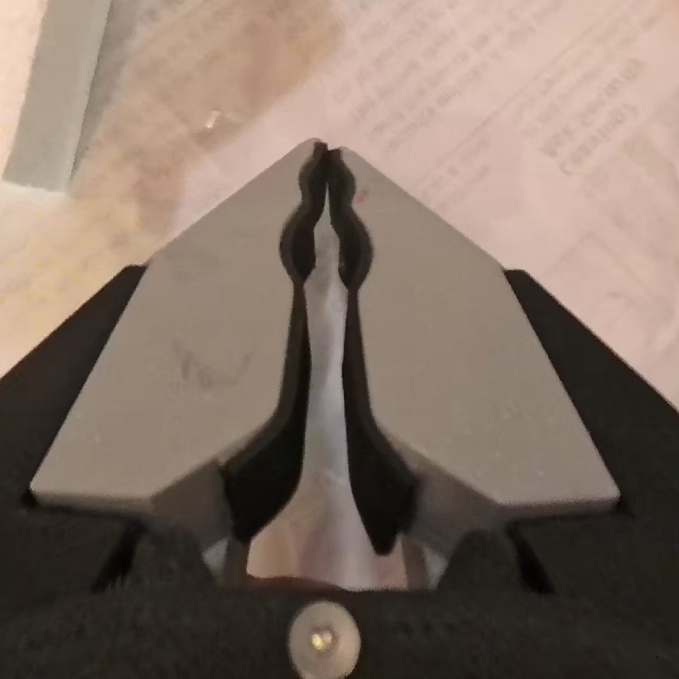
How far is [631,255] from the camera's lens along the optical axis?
0.158m

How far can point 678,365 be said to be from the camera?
0.161 meters

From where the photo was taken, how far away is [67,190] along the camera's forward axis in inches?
5.25

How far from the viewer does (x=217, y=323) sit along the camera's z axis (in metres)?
0.087

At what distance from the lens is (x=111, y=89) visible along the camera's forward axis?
0.131 meters

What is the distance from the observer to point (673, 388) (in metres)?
0.161

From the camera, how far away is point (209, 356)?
0.083 m
